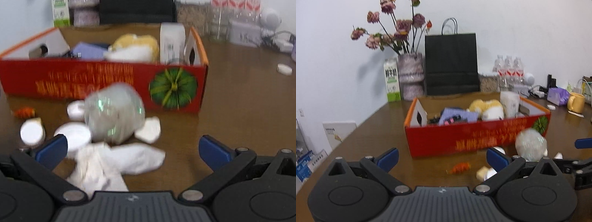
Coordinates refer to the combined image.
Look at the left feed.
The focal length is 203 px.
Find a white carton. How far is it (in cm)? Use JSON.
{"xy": [171, 46], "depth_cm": 33.8}
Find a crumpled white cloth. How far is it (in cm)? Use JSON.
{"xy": [117, 161], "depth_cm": 17.3}
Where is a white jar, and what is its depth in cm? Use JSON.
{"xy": [33, 132], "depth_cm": 21.2}
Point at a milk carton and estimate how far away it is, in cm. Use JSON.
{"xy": [59, 3], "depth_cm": 73.0}
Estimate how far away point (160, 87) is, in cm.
25.1
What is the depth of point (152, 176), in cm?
18.2
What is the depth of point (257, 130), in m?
0.226
